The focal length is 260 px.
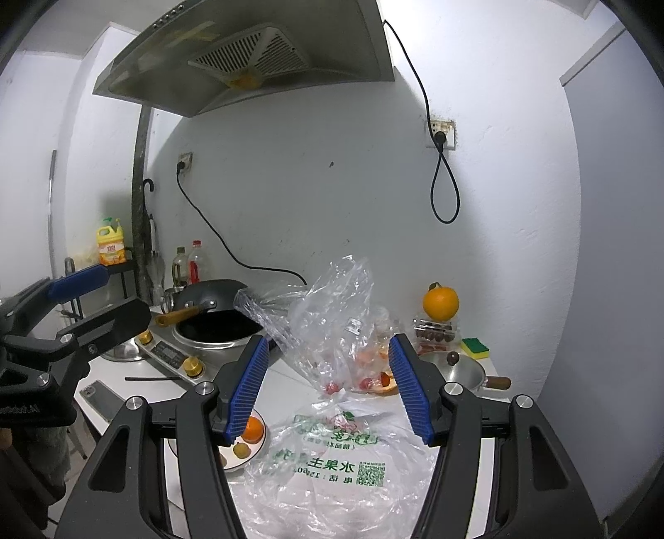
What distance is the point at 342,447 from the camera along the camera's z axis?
0.36 meters

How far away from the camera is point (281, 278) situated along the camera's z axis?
86.1 centimetres

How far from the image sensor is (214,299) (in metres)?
0.64

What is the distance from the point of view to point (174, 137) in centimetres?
92.4

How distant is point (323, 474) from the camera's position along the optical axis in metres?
0.30

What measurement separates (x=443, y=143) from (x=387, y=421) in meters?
0.70

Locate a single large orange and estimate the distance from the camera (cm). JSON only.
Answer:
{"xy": [440, 305], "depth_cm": 58.7}

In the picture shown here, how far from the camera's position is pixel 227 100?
79.0cm

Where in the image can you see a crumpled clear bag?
(332,315)

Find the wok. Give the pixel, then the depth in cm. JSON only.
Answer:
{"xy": [220, 294], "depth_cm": 66.7}

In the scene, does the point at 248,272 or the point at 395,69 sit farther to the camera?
the point at 248,272

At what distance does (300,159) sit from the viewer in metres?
0.77

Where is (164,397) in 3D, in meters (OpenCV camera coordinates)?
(-0.354, 0.275, 0.422)

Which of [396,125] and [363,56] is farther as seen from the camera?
[396,125]

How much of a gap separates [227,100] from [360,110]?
1.762 feet

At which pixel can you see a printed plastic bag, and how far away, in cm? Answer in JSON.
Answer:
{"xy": [332, 464], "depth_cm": 31.9}

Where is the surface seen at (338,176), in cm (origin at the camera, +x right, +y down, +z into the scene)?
(3.3, -29.1, 74.2)

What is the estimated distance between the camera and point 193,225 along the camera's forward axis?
951mm

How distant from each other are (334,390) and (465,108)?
0.85 m

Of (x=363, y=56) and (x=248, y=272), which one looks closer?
(x=363, y=56)

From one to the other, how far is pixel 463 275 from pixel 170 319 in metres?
0.75
